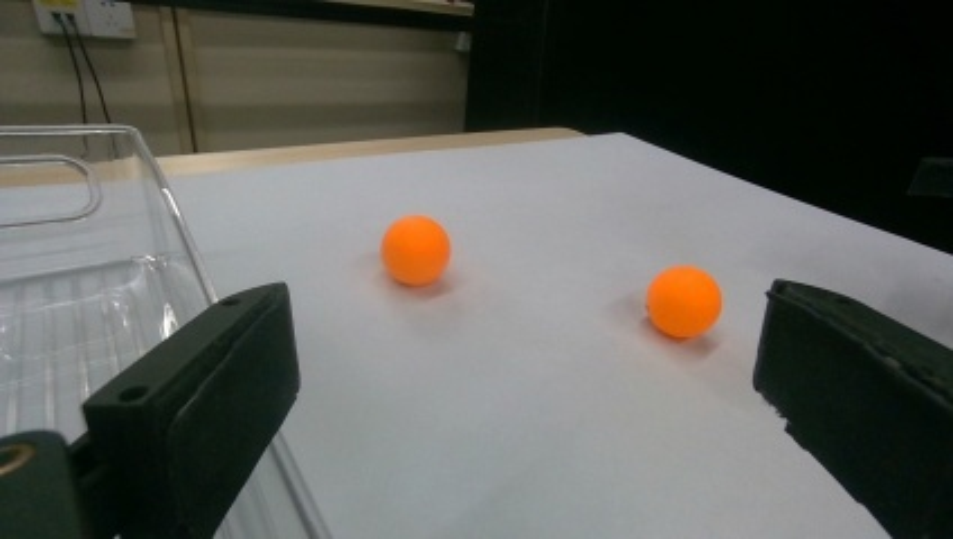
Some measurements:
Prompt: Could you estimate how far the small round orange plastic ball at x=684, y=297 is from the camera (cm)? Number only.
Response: 25.7

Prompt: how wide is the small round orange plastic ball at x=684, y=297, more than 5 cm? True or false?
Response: False

